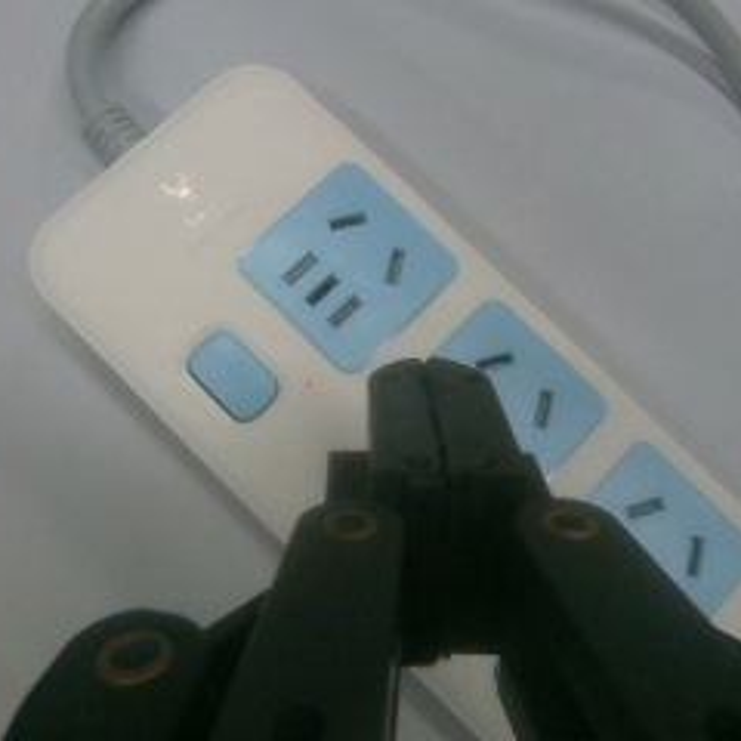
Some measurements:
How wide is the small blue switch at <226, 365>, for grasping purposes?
11 mm
